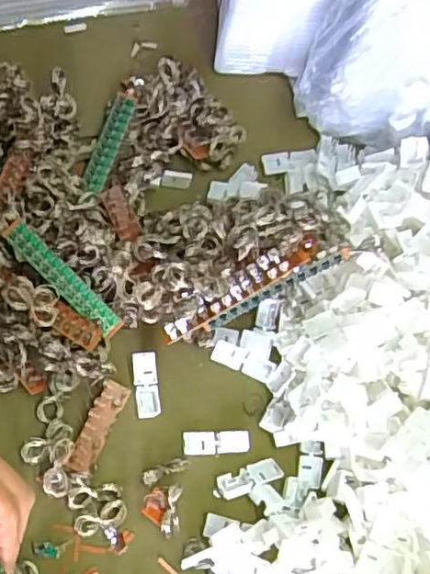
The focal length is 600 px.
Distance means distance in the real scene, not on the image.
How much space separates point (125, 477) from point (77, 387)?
86 mm

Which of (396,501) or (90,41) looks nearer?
(396,501)

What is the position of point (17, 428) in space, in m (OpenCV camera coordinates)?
(-0.167, 0.120, 0.480)

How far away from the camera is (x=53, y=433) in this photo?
475 mm

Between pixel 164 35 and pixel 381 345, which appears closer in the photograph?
pixel 381 345

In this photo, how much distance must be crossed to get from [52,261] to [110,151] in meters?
0.143

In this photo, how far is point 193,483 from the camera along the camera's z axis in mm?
489

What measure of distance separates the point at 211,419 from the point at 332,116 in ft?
1.020

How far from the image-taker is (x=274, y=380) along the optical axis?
541mm

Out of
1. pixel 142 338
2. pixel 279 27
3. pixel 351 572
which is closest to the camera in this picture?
pixel 351 572

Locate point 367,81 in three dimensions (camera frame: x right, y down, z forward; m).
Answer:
(0.122, -0.167, 0.583)

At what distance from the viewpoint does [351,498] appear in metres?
0.492

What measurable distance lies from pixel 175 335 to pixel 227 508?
0.490 ft

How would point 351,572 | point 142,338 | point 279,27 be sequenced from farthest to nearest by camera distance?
point 279,27 > point 142,338 > point 351,572

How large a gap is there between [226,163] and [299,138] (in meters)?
0.089

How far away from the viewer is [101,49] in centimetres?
66.7

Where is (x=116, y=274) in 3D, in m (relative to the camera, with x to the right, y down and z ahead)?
(-0.085, -0.008, 0.507)

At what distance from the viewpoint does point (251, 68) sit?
0.674 metres

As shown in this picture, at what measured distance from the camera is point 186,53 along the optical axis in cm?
68.5

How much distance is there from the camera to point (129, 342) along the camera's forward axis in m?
0.522

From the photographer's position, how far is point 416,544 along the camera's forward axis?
0.471 m

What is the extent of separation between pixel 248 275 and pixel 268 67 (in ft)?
0.891

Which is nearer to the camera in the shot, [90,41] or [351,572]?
[351,572]
